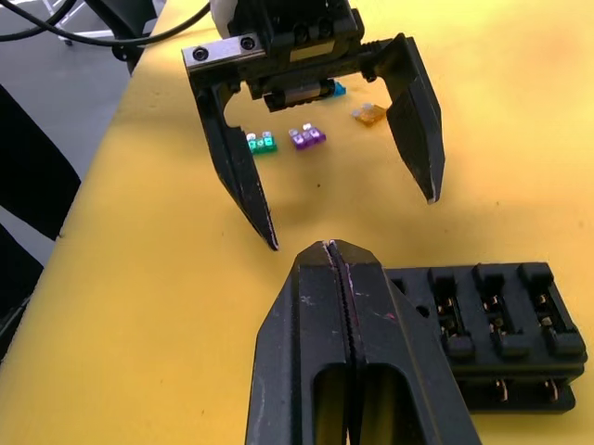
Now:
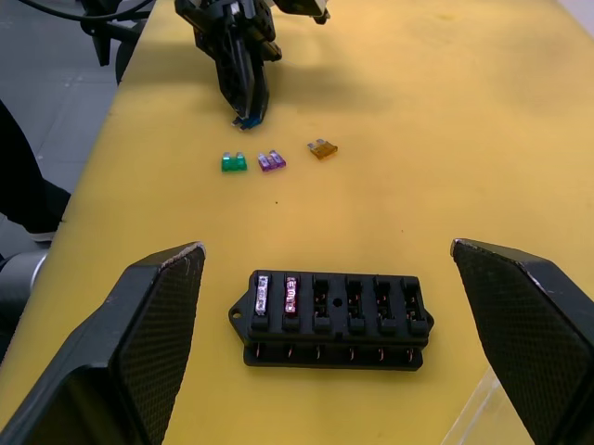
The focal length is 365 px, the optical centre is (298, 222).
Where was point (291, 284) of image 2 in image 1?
hidden
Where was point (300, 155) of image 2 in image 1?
[343, 124]
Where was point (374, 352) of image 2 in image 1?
[490, 388]
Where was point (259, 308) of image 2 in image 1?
hidden
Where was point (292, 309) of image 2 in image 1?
hidden
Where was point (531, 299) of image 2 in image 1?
on the gripper
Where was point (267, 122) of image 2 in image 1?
hidden
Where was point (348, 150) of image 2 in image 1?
hidden
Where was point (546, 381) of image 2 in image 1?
on the gripper
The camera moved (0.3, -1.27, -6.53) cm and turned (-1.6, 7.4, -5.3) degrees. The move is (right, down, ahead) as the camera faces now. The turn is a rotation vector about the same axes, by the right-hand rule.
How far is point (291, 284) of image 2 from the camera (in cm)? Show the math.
Match in image 1: hidden, so can't triangulate
Depth by eye ≈ 20.2 cm
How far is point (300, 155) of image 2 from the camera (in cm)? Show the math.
Match in image 1: (343, 124)
Lens distortion: small
With the camera's turn undone = (343, 124) rotated by (1.6, -7.4, 5.3) degrees = (305, 116)
Parallax in y = 116 − 155 = -39 px
Pixels from centre = 116 − 222 = -106 px
Depth = (focal length × move down − pixels from centre × move ahead) ÷ parallax = (365 × (-1.27) − (-106) × (-6.53)) ÷ (-39) = (-463.55 − 692.18) ÷ (-39) = -1155.73 ÷ (-39) = 29.6 cm
